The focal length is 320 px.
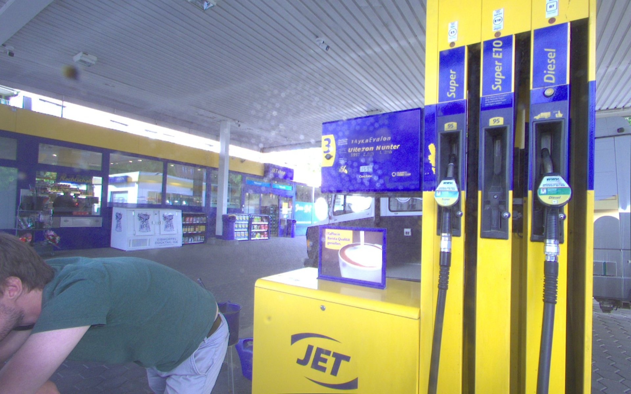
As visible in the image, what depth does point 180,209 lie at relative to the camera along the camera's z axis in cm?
1184

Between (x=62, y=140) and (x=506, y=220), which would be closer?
(x=506, y=220)

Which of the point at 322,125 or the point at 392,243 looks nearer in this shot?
the point at 322,125

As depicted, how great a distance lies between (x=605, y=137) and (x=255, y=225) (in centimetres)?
1390

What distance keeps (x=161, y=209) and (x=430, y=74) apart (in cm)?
1062

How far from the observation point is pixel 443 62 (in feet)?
3.84

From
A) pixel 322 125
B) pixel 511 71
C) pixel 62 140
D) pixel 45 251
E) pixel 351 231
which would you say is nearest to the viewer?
pixel 511 71

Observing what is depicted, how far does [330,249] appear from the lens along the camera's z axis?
611 cm

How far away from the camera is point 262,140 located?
51.3ft

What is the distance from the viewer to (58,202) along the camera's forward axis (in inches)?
401

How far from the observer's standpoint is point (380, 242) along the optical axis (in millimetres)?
5882

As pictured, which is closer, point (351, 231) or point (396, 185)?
point (396, 185)

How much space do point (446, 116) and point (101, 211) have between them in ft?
35.9

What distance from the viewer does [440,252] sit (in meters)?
5.03

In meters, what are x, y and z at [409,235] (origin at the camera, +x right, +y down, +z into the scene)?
(1.54, 0.51, 5.33)

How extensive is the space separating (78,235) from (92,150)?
238cm

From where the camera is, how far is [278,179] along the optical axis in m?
16.5

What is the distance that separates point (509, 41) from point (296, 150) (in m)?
15.8

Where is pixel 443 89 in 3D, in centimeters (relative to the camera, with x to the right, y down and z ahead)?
(46, -39, 117)

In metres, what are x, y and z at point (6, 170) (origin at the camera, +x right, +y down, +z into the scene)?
(-7.59, -0.77, 7.91)

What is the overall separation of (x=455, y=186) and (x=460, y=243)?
4.11 metres

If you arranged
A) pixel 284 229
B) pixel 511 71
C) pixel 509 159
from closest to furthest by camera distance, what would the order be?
pixel 511 71 < pixel 509 159 < pixel 284 229

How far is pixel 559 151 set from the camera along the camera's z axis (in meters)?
1.08
